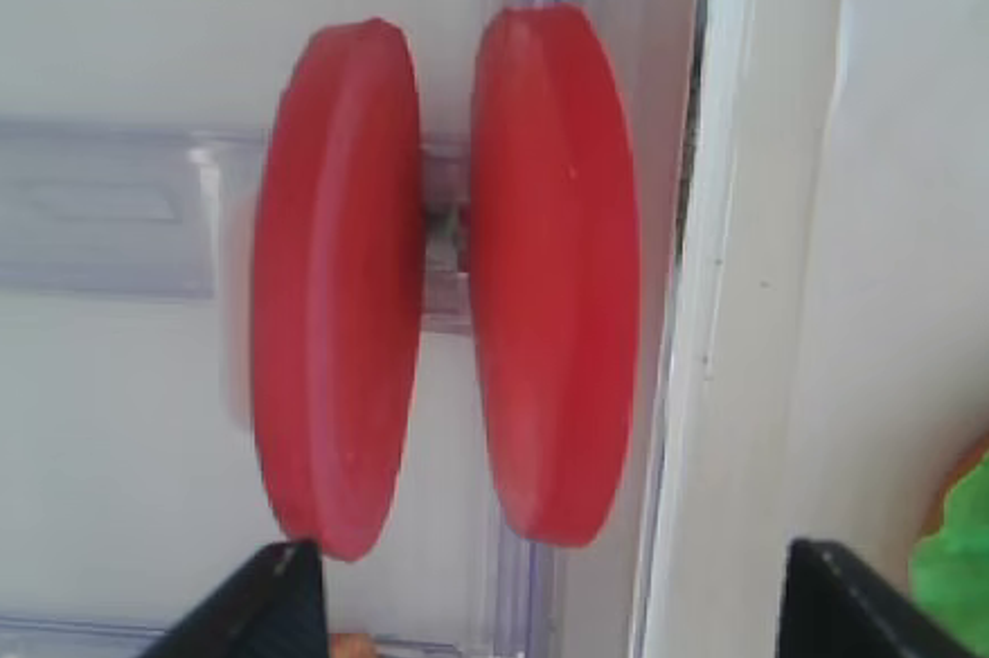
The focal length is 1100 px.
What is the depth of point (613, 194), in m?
0.128
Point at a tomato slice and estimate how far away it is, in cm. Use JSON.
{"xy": [341, 206], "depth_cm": 13.3}
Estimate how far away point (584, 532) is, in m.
0.147
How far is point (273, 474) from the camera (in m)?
0.136
